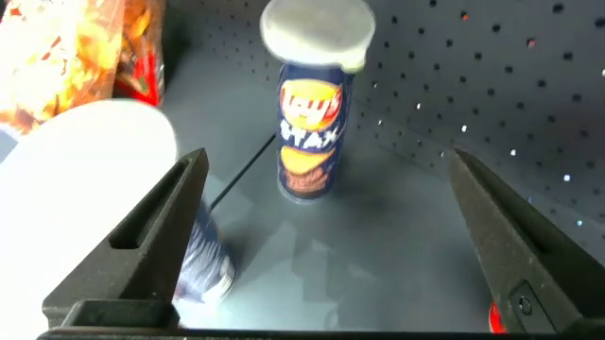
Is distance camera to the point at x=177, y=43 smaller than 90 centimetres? Yep
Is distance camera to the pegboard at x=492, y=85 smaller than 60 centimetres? Yep
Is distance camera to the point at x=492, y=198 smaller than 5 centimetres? Nope
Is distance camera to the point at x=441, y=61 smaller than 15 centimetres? Nope
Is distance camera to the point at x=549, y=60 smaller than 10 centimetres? Nope
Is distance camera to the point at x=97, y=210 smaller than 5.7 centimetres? Nope
